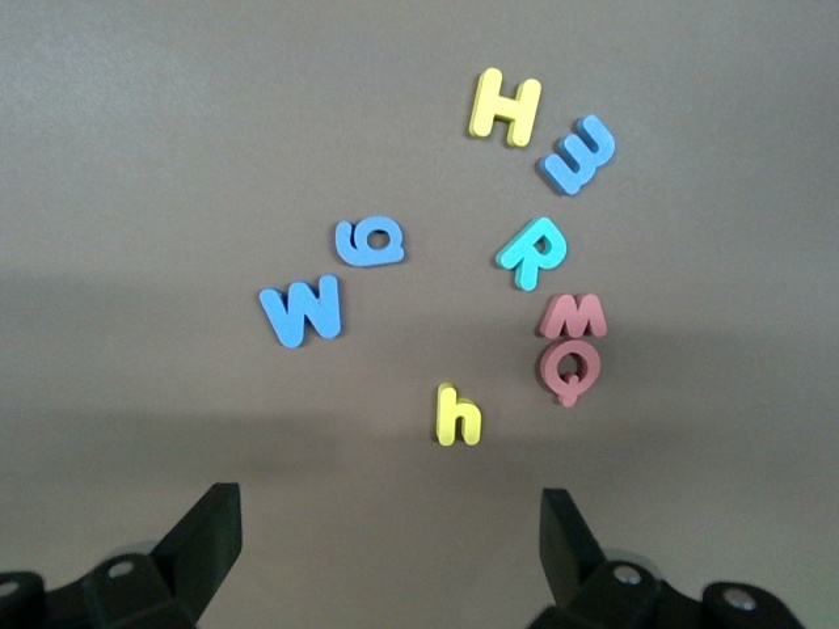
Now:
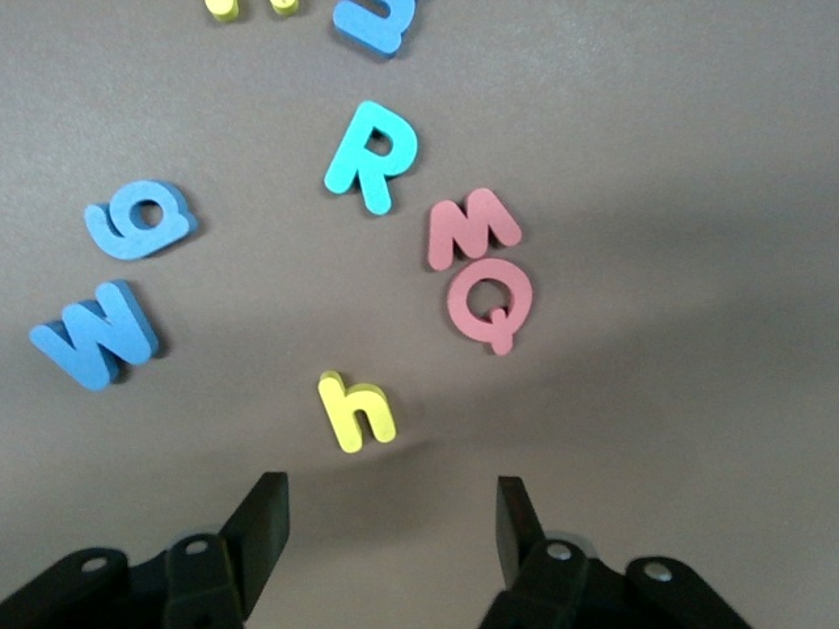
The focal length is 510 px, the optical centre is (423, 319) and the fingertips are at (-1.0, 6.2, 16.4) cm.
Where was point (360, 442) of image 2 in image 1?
[453, 440]
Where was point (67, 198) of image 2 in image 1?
[328, 210]
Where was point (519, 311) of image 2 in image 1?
[587, 381]
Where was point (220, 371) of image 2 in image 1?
[374, 360]
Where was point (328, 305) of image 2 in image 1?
[464, 337]
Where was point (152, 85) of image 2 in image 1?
[415, 158]
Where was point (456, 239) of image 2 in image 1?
[566, 321]
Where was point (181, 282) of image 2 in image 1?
[376, 291]
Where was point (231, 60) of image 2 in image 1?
[469, 162]
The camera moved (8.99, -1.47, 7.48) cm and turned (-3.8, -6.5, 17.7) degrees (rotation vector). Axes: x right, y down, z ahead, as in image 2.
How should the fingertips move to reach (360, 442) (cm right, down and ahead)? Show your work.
In image 1: (453, 440)
Lens distortion: small
Without the rotation = (453, 440) rotated by (3.8, 6.5, -17.7) degrees = (541, 383)
Shift in x = 541 − 360 = 181 px
Pixels from centre = 541 − 423 = 118 px
Depth = (focal length × move right − pixels from centre × move ahead) ÷ shift = (510 × 8.99 − 118 × 7.48) ÷ 181 = (4584.9 − 882.64) ÷ 181 = 3702.26 ÷ 181 = 20.5 cm
Right of the camera = (x − centre x) × depth ÷ focal length = (360 − 423) × 20.5 ÷ 510 = -2.5 cm
Down from the camera = (y − centre y) × depth ÷ focal length = (442 − 319) × 20.5 ÷ 510 = 4.9 cm
Offset = (right, down, depth) − fingertips = (-2.5, 4.9, 20.5) − (-1.0, 6.2, 16.4) = (-1.5, -1.3, 4.1) cm
Between the fingers? no
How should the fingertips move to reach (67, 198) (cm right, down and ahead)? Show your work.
In image 1: (328, 210)
Lens distortion: small
Without the rotation = (328, 210) rotated by (3.8, 6.5, -17.7) degrees = (352, 202)
Shift in x = 352 − 67 = 285 px
Pixels from centre = 352 − 423 = -71 px
Depth = (focal length × move right − pixels from centre × move ahead) ÷ shift = (510 × 8.99 − (-71) × 7.48) ÷ 285 = (4584.9 − (-531.08)) ÷ 285 = 5115.98 ÷ 285 = 18.0 cm
Right of the camera ≈ -12.8 cm
Down from the camera ≈ -4.3 cm
Offset = (right, down, depth) − fingertips = (-12.8, -4.3, 18.0) − (-1.0, 6.2, 16.4) = (-11.8, -10.5, 1.6) cm
Between the fingers? no
